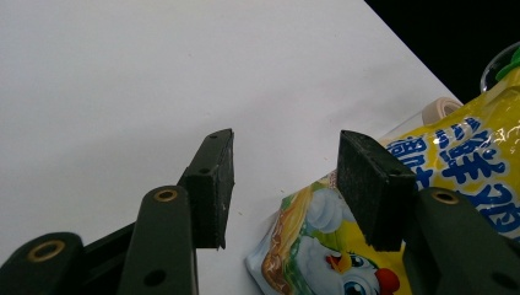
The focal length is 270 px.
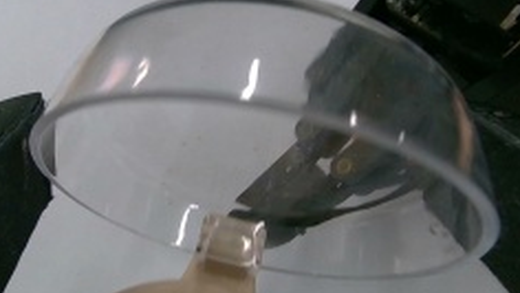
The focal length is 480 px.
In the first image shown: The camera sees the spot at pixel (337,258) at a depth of 133 millimeters.
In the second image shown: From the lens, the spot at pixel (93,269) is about 216 millimeters away.
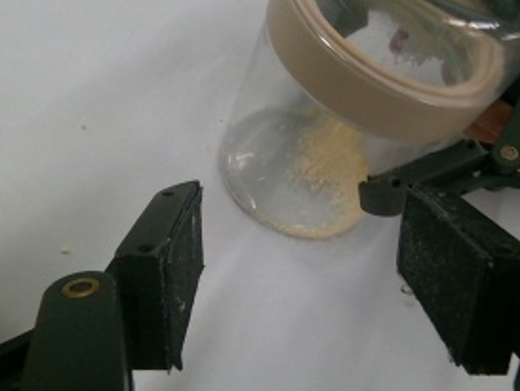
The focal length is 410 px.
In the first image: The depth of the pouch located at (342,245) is 134 millimeters.
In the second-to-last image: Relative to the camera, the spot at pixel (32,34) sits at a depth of 287 millimeters.
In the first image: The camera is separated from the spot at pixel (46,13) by 229 millimeters.
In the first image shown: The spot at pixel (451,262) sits 52 millimeters from the camera.
